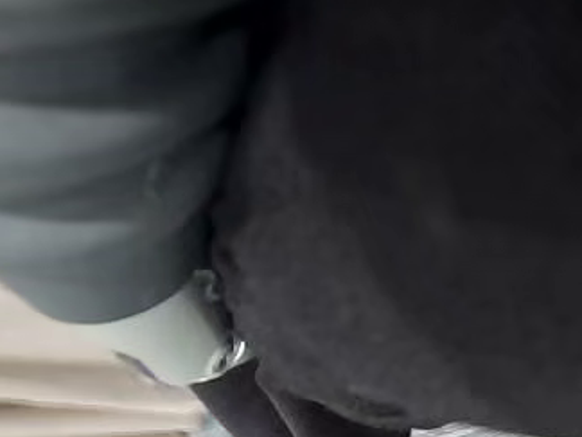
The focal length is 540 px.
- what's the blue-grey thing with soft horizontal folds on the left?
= It looks like a sleeve, though the image is too blurry to be certain.
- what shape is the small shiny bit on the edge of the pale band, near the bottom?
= It looks roundish.
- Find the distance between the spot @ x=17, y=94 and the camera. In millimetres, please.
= 58
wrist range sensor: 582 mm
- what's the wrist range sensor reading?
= 582 mm
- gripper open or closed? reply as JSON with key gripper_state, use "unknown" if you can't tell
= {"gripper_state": "unknown"}
